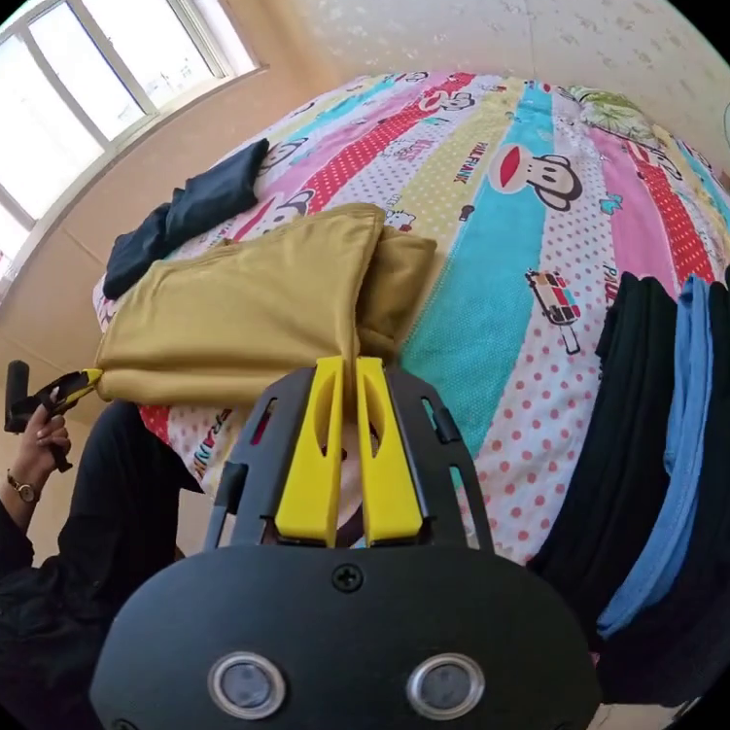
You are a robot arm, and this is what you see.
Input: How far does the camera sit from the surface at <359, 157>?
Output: ~51.9 centimetres.
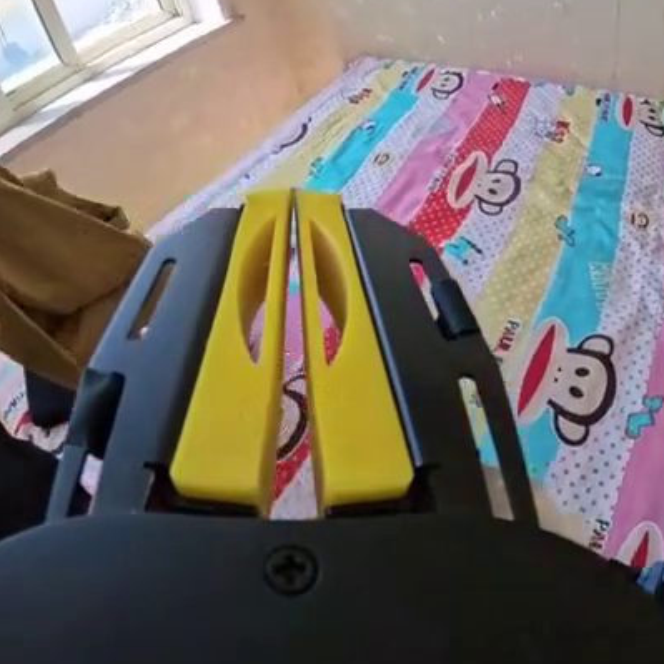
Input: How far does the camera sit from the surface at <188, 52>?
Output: ~151.0 centimetres.
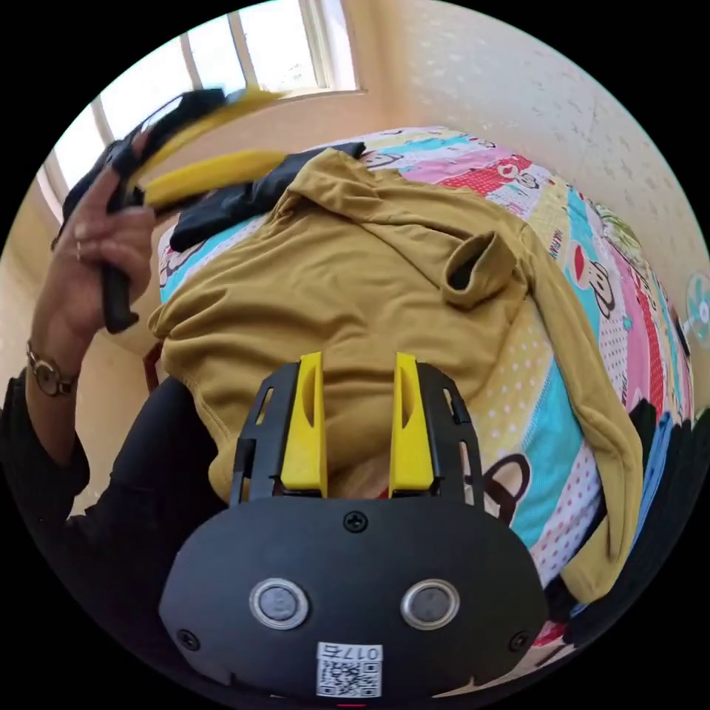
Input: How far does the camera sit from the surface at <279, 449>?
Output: ~6.8 centimetres.
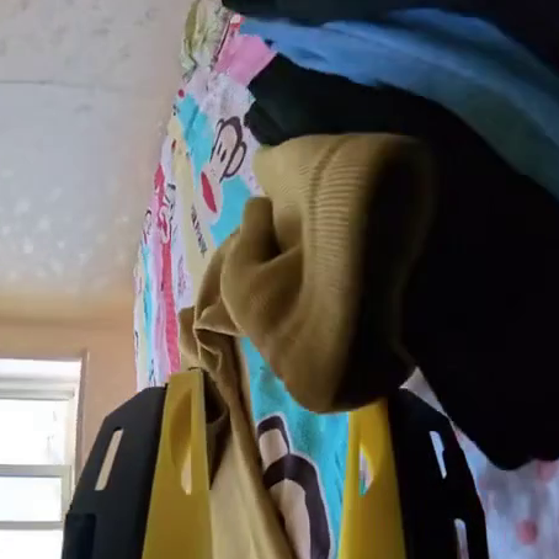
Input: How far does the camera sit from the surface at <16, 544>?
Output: ~104.6 centimetres.
